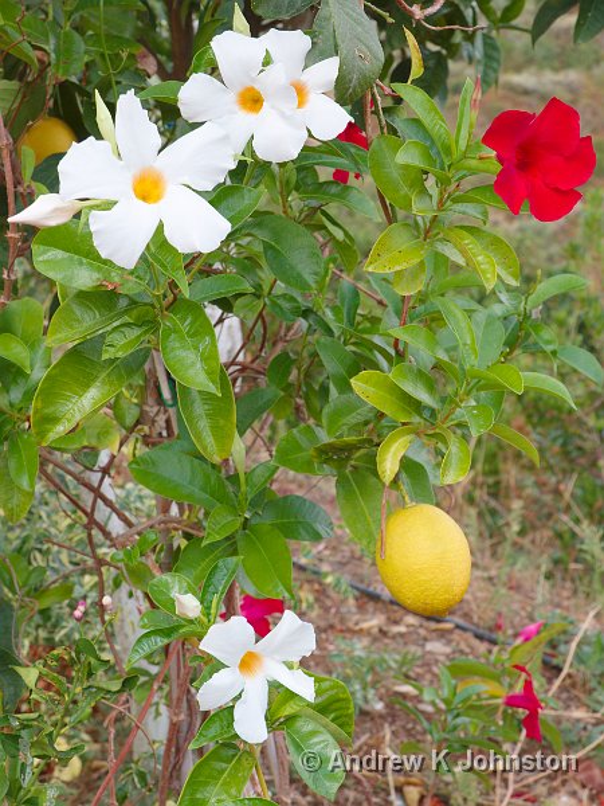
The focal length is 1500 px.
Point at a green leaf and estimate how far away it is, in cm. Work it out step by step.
Position in the image: (79, 388)
Edge pixels: (31, 425), (145, 349)
Span in the image = √((145 − 31)² + (425 − 349)²) = 137 px
Actual span ≈ 8.2 cm
Depth = focal length × actual span ÷ span in the image = 1500 × 8.2 ÷ 137 = 89.8 cm
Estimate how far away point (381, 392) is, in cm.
94.5
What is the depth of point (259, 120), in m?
0.848
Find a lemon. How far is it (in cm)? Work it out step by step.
Position in the image: (424, 559)
Edge pixels: (411, 505), (439, 614)
Span in the image = √((439 − 411)² + (614 − 505)²) = 113 px
Actual span ≈ 7.0 cm
Depth = focal length × actual span ÷ span in the image = 1500 × 7.0 ÷ 113 = 92.9 cm
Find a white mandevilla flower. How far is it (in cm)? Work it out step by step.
Position in the image: (146, 184)
Edge pixels: (23, 211), (216, 184)
Span in the image = √((216 − 23)² + (211 − 184)²) = 195 px
Actual span ≈ 10.1 cm
Depth = focal length × actual span ÷ span in the image = 1500 × 10.1 ÷ 195 = 77.7 cm
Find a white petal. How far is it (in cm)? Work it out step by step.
Position in the image: (136, 133)
Edge pixels: (126, 93), (144, 167)
Span in the image = √((144 − 126)² + (167 − 93)²) = 76 px
Actual span ≈ 4.0 cm
Depth = focal length × actual span ÷ span in the image = 1500 × 4.0 ÷ 76 = 78.9 cm
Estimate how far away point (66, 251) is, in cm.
87.3
